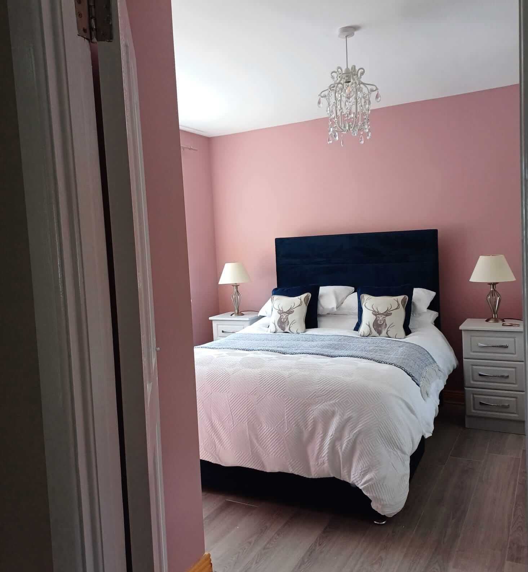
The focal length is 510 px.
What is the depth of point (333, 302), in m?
4.37
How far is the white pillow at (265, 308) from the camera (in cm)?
459.8
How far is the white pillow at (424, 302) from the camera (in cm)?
406.6
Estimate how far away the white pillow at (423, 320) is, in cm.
400.0
